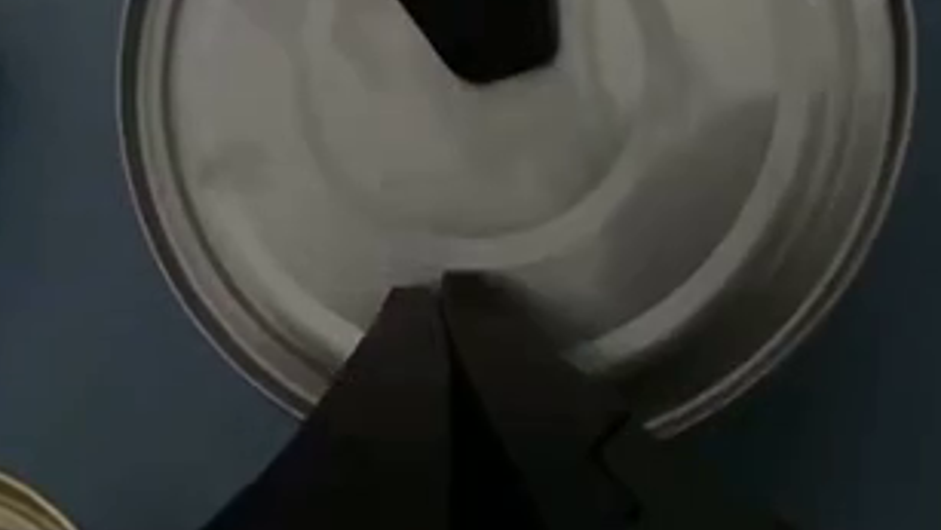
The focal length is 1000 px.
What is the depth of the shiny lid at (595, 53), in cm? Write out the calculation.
Real size ≈ 9.4 cm
Edges: (124, 26), (911, 72)
Apparent size = √((911 - 124)² + (72 - 26)²) = 788 px
Distance from the camera = focal length × real size / apparent size = 1000 × 9.4 / 788 = 11.9 cm
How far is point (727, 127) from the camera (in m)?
0.107
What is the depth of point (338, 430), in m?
0.071
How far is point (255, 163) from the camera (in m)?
0.122
